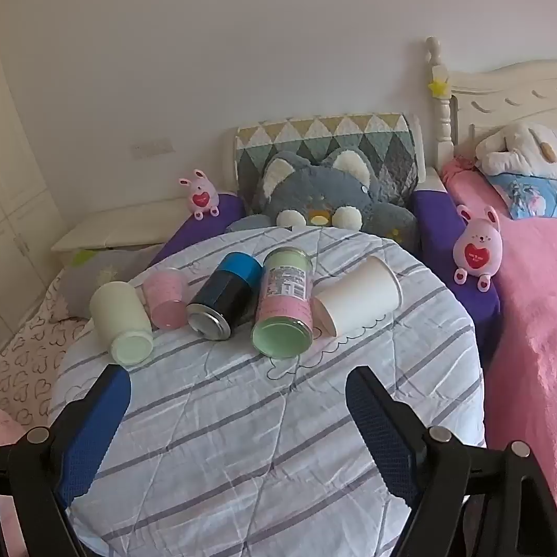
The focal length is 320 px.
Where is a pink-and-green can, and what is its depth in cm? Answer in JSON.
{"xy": [283, 302], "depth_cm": 34.0}
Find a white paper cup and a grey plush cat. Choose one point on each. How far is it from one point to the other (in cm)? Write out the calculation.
White paper cup: at (358, 302), depth ≈ 33.4 cm
Grey plush cat: at (320, 193), depth ≈ 95.9 cm
Difference across the image ≈ 33.3 cm
Depth difference = 95.9 - 33.4 = 62.5 cm
Distance = √(difference across the image² + depth difference²) = √(33.3² + 62.5²) = 70.8 cm
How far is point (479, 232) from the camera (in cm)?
50.1
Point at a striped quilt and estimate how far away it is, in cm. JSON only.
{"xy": [242, 448], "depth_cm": 27.9}
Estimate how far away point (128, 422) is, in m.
0.33
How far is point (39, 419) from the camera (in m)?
0.89
